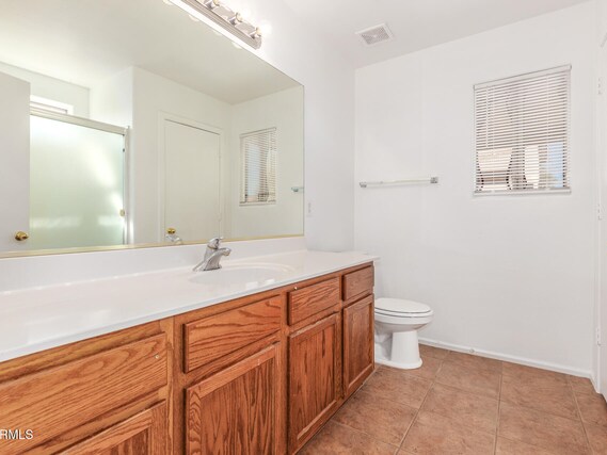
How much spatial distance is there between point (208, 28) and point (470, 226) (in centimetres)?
222

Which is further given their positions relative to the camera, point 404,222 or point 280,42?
point 404,222

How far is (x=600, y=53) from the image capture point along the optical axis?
1.92 m

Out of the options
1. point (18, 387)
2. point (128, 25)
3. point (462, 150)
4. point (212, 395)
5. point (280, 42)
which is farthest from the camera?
point (462, 150)

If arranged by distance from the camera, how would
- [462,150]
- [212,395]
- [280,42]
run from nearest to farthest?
[212,395]
[280,42]
[462,150]

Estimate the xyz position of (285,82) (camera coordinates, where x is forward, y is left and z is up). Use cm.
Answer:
(213, 12, 97)

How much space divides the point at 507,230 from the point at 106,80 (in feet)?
8.49

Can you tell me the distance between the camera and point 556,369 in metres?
2.22

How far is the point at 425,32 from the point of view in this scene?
2.44 meters

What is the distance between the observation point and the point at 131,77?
1.30 metres

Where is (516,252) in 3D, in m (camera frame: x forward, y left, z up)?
(2.34, -1.54, -0.18)

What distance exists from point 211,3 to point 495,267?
2.50 metres

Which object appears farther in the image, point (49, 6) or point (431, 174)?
point (431, 174)

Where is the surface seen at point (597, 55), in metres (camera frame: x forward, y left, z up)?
(1.97, -1.79, 1.05)

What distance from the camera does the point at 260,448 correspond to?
3.69 ft

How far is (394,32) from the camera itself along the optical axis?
244 centimetres

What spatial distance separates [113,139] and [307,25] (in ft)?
5.80

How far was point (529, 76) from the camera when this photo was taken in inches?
90.0

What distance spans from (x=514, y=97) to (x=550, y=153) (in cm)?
49

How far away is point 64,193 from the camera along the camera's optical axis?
43.6 inches

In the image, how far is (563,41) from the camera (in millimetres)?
2170

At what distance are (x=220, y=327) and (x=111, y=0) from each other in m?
1.30

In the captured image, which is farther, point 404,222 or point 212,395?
point 404,222
